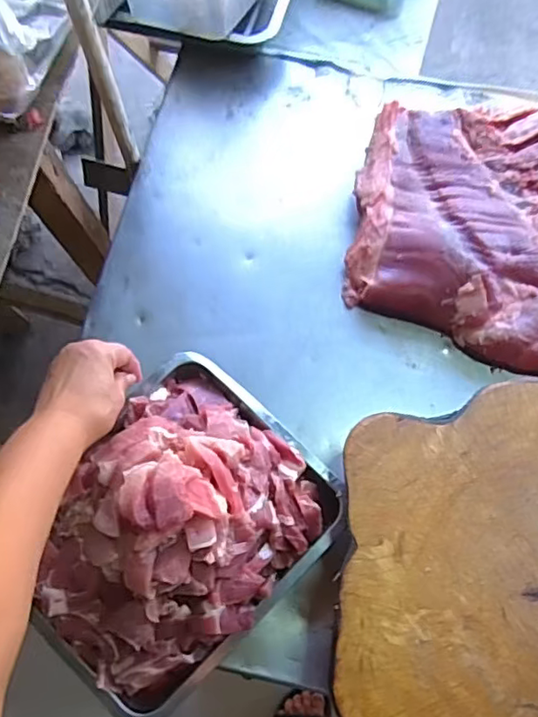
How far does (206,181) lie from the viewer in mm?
770

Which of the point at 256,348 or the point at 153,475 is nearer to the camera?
the point at 153,475

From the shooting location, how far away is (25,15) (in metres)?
0.593

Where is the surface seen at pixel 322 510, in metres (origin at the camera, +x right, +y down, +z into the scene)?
(0.055, 0.158, 0.591)

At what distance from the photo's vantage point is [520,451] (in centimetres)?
54.6

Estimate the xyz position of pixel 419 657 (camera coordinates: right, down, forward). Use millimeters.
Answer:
(131, 260, 482)

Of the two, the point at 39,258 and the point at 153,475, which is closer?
the point at 153,475

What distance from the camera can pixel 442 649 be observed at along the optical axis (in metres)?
0.484

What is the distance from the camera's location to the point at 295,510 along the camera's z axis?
0.577 metres

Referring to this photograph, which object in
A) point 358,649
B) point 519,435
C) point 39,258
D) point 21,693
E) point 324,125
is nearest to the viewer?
point 358,649

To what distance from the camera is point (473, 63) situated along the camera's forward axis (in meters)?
1.834

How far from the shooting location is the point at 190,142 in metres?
0.791

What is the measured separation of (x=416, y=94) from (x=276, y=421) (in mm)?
482

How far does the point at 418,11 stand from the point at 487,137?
251 mm

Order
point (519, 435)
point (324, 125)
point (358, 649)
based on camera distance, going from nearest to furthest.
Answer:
point (358, 649)
point (519, 435)
point (324, 125)

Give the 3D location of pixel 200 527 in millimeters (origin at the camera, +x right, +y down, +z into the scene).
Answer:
(-59, 149, 506)

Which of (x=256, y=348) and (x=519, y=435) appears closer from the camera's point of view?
(x=519, y=435)

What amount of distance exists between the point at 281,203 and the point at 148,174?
16.7cm

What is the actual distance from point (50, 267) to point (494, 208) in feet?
3.901

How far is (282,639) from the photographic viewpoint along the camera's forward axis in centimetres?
57.6

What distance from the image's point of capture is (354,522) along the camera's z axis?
52.8cm

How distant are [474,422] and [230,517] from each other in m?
0.248

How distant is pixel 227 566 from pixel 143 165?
1.669 feet
